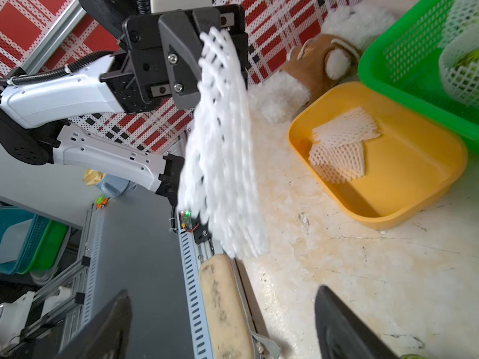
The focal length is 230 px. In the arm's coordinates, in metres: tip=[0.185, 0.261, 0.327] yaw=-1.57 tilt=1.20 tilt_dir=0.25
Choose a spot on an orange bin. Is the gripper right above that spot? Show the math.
Orange bin: pixel (416, 158)
Going straight down, the gripper lands at: (350, 349)
Gap right in the image: about 0.167 m
Gap up in the image: about 0.225 m
Image right, in the arm's axes = (cos(yaw), sin(yaw)) = (cos(-1.57), sin(-1.57)) = (0.001, -1.000)
Image up, in the arm's axes = (-sin(yaw), cos(yaw)) = (1.000, 0.001)
Move = gap right * image right + gap up * image up = 0.167 * (0.001, -1.000) + 0.225 * (1.000, 0.001) = (0.225, -0.167) m
New position = tip + move = (0.185, 0.261) + (0.225, -0.167) = (0.410, 0.094) m
Length of the move = sqrt(0.225^2 + (-0.167)^2) = 0.280 m
Lined up (within 0.02 m)? 0.280 >= 0.02, so no
